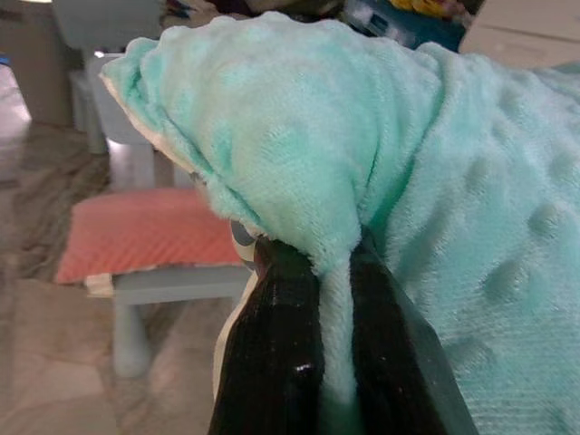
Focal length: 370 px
camera to point (98, 244) distance pls
71.8 cm.

Please tell me the depth of point (66, 276) as seen from the camera.
69.8 cm.

At what distance from the camera does point (135, 233) appear?
74.0 cm.

Judging by depth only, is point (342, 256) nearer to the viewer than the mint dimpled pillow at (453, 182)? Reply YES or NO.
YES.

Quick check: how far is the mint dimpled pillow at (453, 182) from point (342, 256)?
4.7 cm.

Point (479, 357) is how far from the camera?
8.1 cm.

Estimate how far from the lens point (324, 129) is.
8.0 cm.

